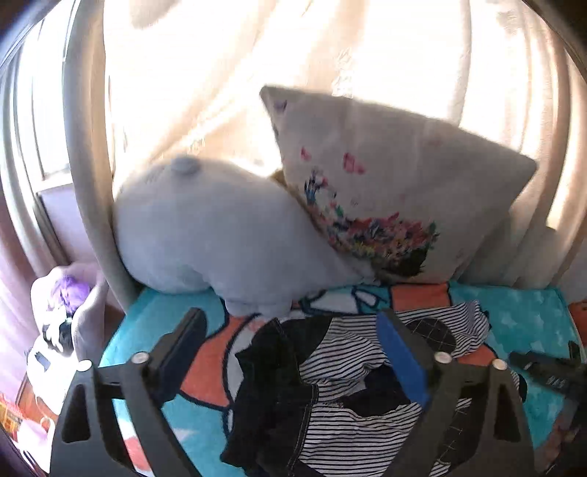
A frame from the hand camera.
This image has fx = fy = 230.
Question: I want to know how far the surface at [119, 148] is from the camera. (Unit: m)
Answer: 0.272

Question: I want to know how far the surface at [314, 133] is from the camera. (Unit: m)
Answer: 0.219

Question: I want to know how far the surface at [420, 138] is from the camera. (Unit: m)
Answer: 0.188

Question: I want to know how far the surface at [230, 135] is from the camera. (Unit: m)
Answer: 0.360

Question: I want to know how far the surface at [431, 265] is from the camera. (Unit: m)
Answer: 0.303

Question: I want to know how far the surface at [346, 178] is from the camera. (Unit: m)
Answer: 0.239

